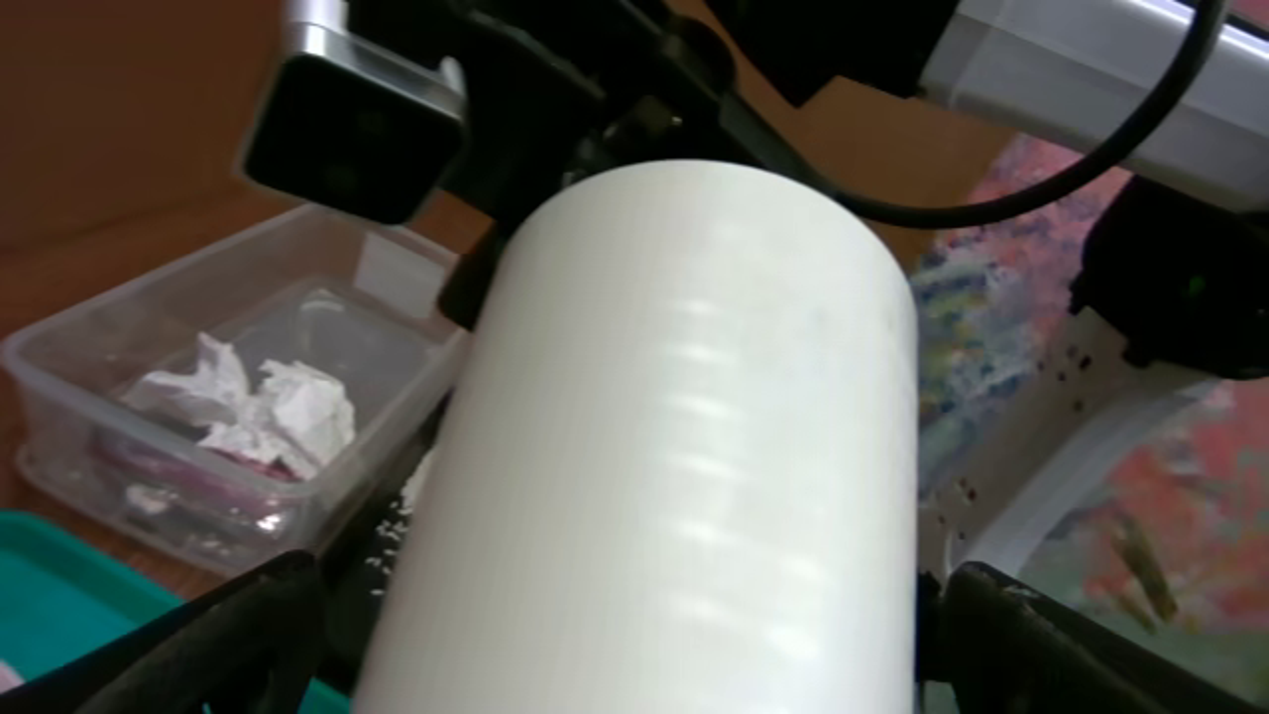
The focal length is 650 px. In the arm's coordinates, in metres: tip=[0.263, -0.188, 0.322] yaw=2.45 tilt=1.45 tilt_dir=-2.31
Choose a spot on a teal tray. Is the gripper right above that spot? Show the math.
Teal tray: pixel (76, 601)
Spot straight below the gripper: (630, 587)
Offset right in the image ≈ -0.193 m
Offset up in the image ≈ 0.158 m (measured in the arm's xy plane; from this camera angle, the point appears below the landing spot)
Image right, in the arm's axes = (cos(yaw), sin(yaw)) = (cos(2.45), sin(2.45)) = (-0.770, 0.638)
Image up, in the arm's axes = (-sin(yaw), cos(yaw)) = (-0.638, -0.770)
Move = offset right * image right + offset up * image up = -0.193 * (-0.770, 0.638) + 0.158 * (-0.638, -0.770) = (0.048, -0.245) m
New position = tip + move = (0.263, -0.188) + (0.048, -0.245) = (0.311, -0.433) m
Length of the move = sqrt(0.048^2 + (-0.245)^2) = 0.250 m
Lined up (within 0.02 m)? 0.250 >= 0.02, so no
